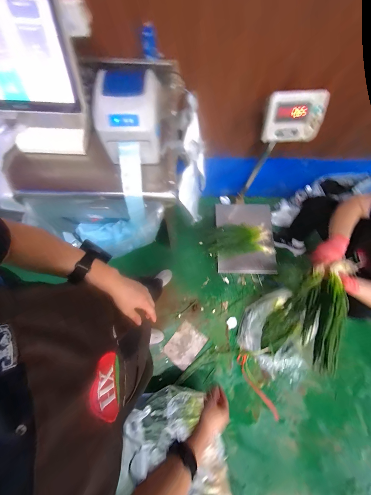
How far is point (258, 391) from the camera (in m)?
1.109
